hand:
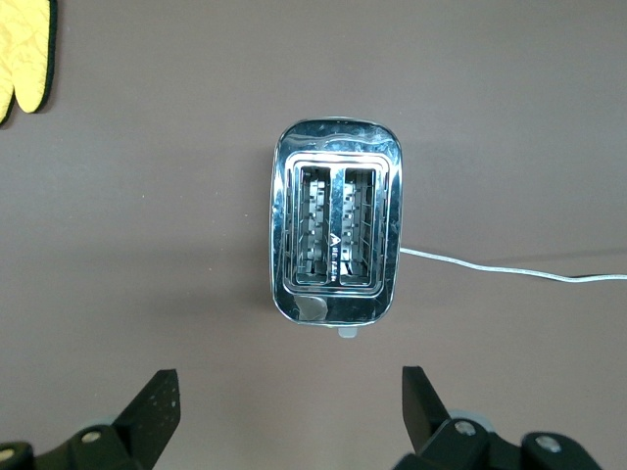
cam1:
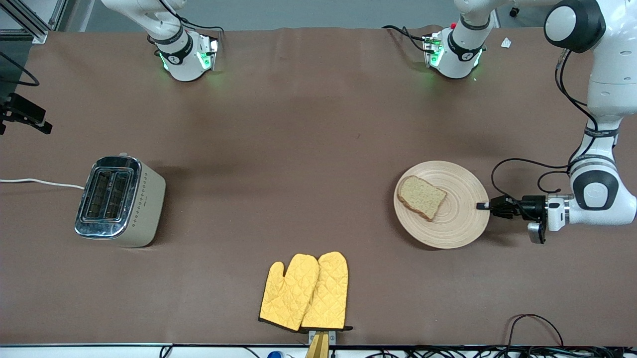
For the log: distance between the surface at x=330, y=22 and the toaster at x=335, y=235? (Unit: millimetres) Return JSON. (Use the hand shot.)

{"estimate_mm": 362}

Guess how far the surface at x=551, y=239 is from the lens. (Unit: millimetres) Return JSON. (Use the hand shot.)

{"estimate_mm": 621}

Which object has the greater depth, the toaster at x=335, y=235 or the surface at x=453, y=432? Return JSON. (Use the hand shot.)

{"estimate": "toaster at x=335, y=235"}

